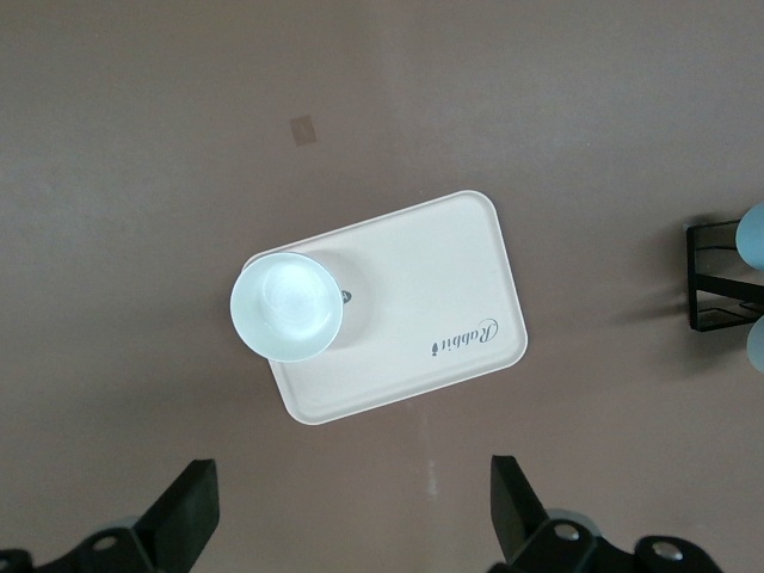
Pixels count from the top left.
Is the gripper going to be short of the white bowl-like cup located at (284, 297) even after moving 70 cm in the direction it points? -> no
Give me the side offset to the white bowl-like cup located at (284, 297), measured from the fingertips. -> Looks like 0.106 m to the left.
